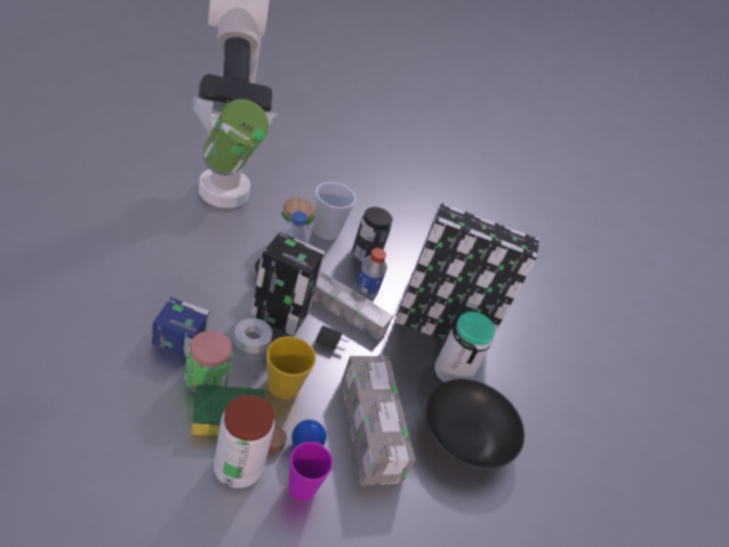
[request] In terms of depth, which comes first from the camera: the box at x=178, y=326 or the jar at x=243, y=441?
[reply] The jar.
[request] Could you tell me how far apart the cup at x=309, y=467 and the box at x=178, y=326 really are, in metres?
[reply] 0.329 m.
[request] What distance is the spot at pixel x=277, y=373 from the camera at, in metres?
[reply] 1.144 m.
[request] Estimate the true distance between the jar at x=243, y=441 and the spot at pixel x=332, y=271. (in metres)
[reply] 0.544 m.
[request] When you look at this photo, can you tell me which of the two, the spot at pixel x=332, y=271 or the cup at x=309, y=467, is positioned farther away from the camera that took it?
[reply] The spot at pixel x=332, y=271.
